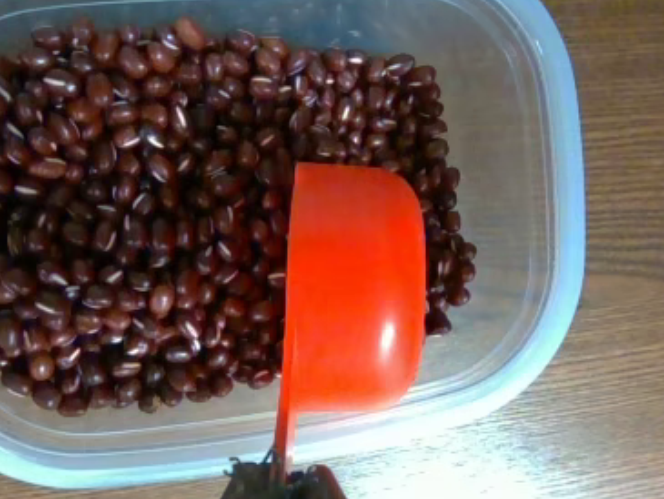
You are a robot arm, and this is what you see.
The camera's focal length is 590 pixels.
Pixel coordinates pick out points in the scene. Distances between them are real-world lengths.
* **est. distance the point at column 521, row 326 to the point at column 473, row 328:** 0.072 m
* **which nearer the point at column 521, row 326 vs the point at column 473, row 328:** the point at column 521, row 326
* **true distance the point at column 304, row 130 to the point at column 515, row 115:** 0.105 m
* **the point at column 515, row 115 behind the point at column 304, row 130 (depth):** 0.072 m
